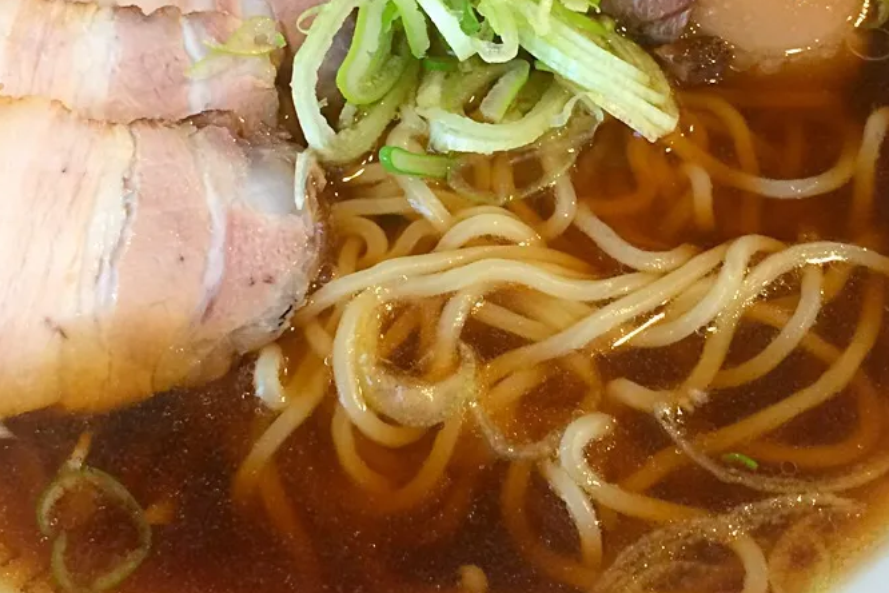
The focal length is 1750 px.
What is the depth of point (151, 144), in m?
0.281
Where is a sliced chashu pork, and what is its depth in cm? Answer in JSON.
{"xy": [83, 259], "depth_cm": 27.6}
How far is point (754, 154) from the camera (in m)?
0.312
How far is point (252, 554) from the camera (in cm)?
27.2
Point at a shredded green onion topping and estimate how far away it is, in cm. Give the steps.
Location: (485, 46)
Edge pixels: (292, 72), (645, 51)
Size in pixels = sqrt((645 - 292)^2 + (72 - 51)^2) = 354 px
Actual size: about 5.9 cm
Depth = focal length * actual size / size in pixels = 1750 * 5.9 / 354 = 29.2 cm
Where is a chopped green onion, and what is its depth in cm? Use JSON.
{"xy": [63, 537], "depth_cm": 26.9}
